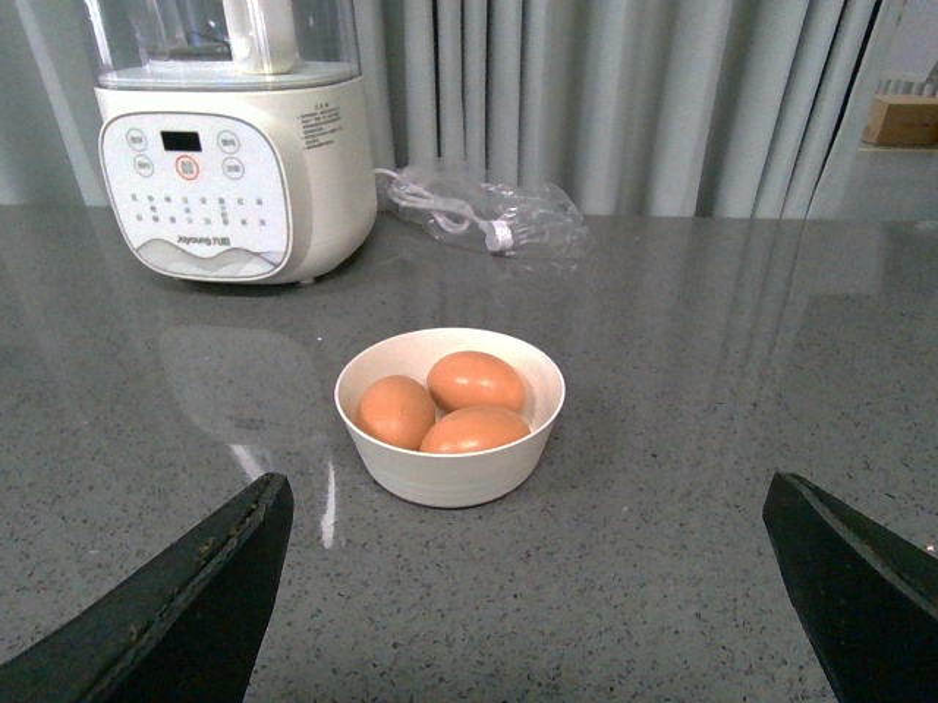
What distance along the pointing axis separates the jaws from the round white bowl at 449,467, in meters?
Close to 0.126 m.

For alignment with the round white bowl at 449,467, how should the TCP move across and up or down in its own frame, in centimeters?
Go 1.8 cm left and 10.3 cm down.

